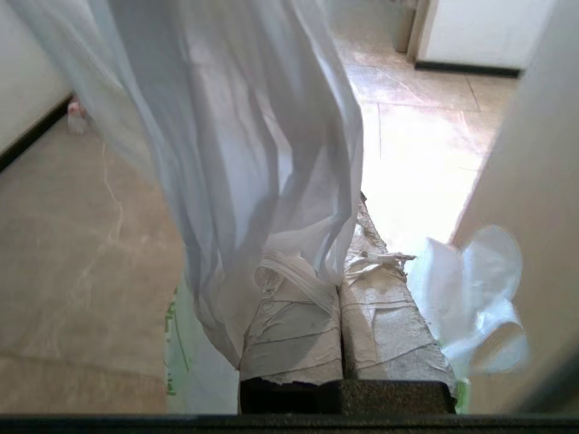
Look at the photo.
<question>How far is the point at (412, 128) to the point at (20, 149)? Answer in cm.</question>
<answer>133.4</answer>
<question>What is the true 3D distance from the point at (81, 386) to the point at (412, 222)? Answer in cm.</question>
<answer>86.4</answer>
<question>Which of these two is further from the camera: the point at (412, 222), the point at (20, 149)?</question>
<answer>point at (20, 149)</answer>
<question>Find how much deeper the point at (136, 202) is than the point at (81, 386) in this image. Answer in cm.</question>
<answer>37.8</answer>
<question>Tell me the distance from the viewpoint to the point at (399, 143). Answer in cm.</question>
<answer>136.5</answer>
